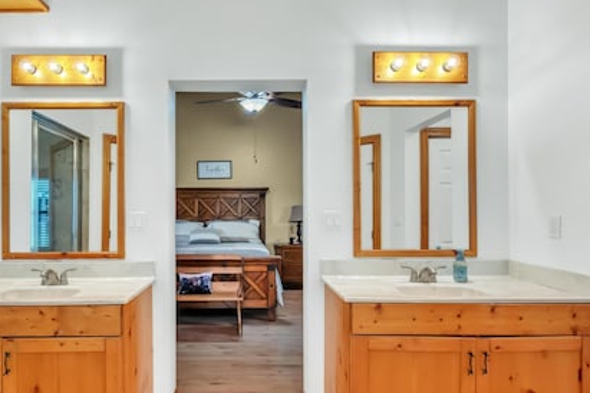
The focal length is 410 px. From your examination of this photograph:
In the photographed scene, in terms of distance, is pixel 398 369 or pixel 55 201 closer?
pixel 398 369

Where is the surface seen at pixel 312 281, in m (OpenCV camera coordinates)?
(0.09, 0.50, 2.39)

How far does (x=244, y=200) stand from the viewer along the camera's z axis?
259 inches

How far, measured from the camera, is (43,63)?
2.23 metres

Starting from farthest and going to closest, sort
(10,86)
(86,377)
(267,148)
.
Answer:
(267,148) > (10,86) > (86,377)

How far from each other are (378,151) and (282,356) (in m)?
1.96

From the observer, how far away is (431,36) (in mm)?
2567

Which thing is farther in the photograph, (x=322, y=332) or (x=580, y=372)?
(x=322, y=332)

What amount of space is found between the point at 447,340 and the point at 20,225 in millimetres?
2318

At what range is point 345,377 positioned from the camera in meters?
1.86

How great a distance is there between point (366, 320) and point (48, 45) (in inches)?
90.3

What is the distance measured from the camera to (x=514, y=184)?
99.2 inches

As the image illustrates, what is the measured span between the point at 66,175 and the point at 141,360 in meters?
1.16

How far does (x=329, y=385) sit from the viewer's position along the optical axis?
2.24m

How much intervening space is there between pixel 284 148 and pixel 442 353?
213 inches

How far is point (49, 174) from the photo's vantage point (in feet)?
7.41

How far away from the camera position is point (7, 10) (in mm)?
2216

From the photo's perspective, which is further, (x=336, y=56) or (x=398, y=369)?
(x=336, y=56)

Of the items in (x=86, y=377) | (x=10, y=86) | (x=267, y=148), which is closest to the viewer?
(x=86, y=377)

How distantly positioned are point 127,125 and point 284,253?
438 cm

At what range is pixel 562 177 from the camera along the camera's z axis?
2.18 metres

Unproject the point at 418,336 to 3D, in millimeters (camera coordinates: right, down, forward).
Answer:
(530, 619, 1840)

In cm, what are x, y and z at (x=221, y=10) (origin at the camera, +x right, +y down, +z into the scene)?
(-44, -107, 241)
